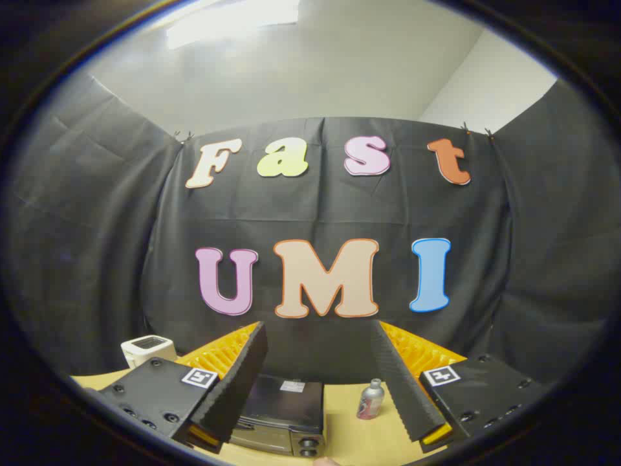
The 3D distance between the spot at pixel 484,140 and the spot at pixel 434,171 comes to 49.4 cm.
The camera sees the spot at pixel 332,148 at a depth of 82.9 cm.
The spot at pixel 223,155 lies at a distance from the spot at pixel 469,140 of about 123.5 cm.
In camera coordinates, the spot at pixel 223,155 has a depth of 93.1 cm.
The segment joining the spot at pixel 284,237 and the spot at pixel 216,184 has a length of 45.7 cm.
The spot at pixel 216,184 is at a depth of 87.7 cm.
From where the picture was taken, the spot at pixel 434,171 is about 71.4 cm away.
